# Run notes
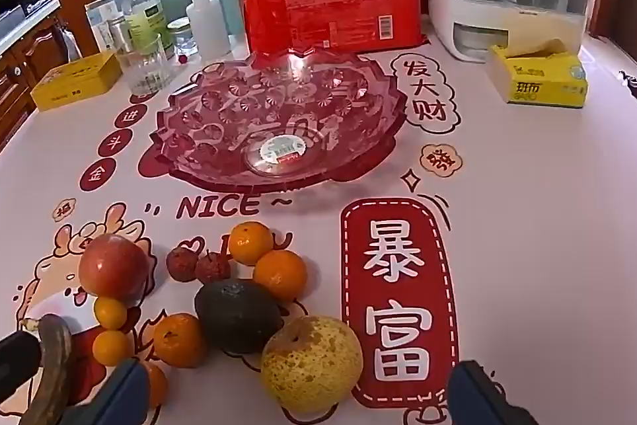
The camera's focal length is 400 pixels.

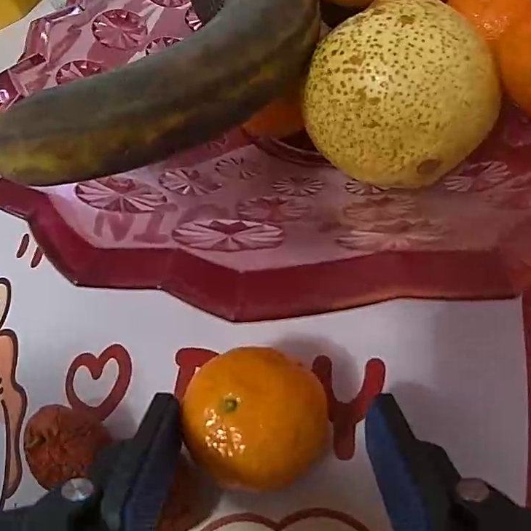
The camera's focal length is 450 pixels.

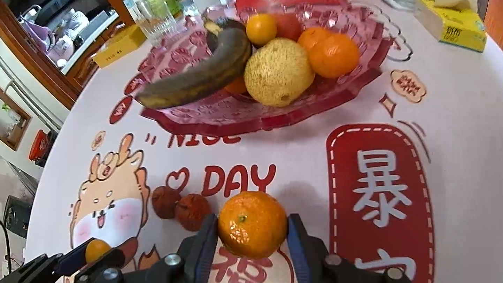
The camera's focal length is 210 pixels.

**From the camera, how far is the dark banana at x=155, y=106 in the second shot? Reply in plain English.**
About 10 centimetres from the camera.

